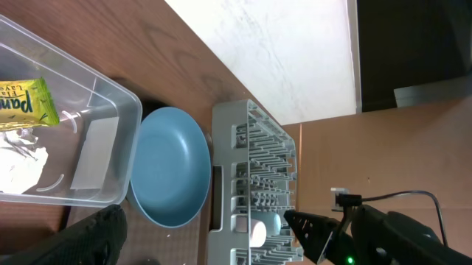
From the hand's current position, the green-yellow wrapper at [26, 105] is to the left.
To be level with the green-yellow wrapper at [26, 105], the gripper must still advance fifteen centimetres.
